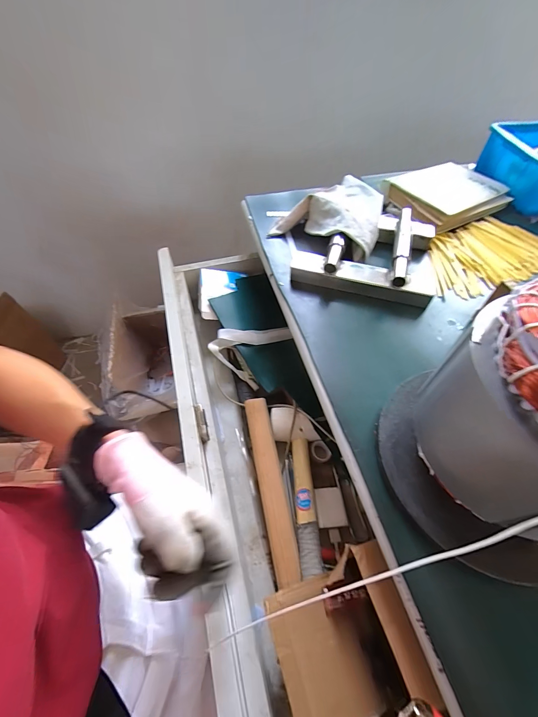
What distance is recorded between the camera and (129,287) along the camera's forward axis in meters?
1.123

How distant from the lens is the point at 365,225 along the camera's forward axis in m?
0.462

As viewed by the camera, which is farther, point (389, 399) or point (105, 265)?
point (105, 265)

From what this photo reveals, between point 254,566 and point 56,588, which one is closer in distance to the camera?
point 56,588

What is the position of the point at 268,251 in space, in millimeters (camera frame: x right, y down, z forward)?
(0, -178, 508)

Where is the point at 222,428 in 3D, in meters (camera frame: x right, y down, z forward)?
(-0.076, 0.113, 0.498)

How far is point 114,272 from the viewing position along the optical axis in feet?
3.558

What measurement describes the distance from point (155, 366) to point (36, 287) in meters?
0.480

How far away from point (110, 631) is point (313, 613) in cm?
20.0

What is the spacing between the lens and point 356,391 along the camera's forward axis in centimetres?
35.2

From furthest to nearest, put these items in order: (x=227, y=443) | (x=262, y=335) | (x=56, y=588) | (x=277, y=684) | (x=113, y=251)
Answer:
(x=113, y=251), (x=262, y=335), (x=227, y=443), (x=277, y=684), (x=56, y=588)

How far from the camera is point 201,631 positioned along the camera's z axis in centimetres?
33.8

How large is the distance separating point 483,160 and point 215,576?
82.3 centimetres

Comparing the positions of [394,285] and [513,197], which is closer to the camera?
[394,285]

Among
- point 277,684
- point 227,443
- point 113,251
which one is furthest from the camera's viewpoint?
point 113,251

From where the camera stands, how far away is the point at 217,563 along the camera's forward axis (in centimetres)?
24.8

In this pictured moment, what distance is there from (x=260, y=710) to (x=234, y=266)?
0.605m

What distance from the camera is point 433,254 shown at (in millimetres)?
498

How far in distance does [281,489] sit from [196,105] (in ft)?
3.275

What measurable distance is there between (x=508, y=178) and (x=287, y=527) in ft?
2.383

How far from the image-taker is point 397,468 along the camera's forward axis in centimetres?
28.8

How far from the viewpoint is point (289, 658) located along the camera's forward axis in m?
0.289

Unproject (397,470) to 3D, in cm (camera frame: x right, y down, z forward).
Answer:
(12.1, 10.5, 28.7)
